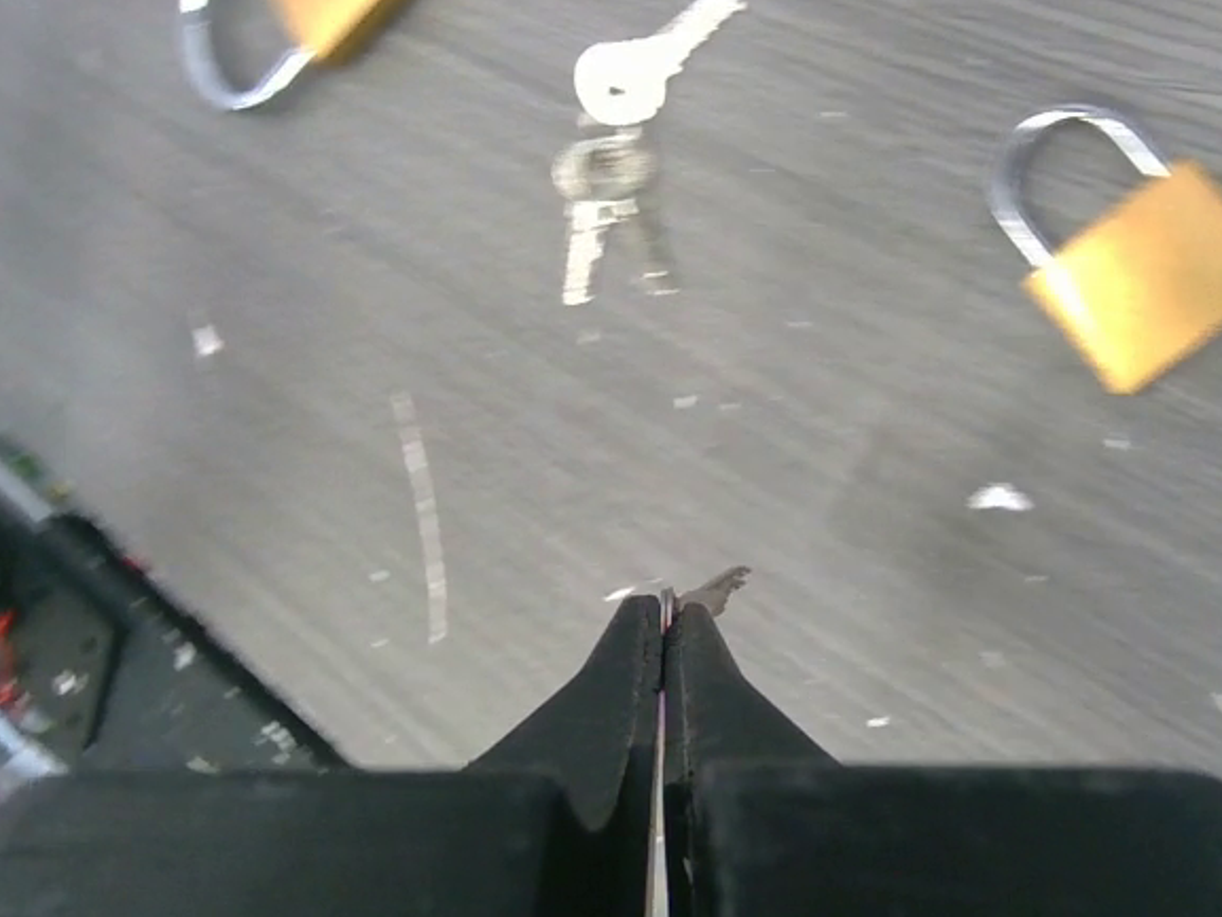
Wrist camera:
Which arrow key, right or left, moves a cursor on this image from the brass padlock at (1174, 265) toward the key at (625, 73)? Left.
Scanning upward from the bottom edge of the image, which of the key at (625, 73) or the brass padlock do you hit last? The key.
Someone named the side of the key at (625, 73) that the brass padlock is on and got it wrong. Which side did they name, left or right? Left.
